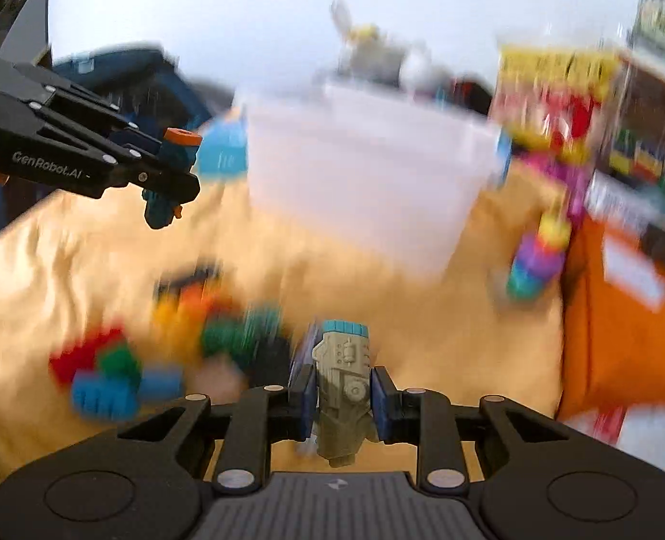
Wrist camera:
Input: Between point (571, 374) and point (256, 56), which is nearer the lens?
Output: Point (571, 374)
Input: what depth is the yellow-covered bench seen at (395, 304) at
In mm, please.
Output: About 306 millimeters
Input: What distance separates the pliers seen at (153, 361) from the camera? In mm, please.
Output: Not in frame
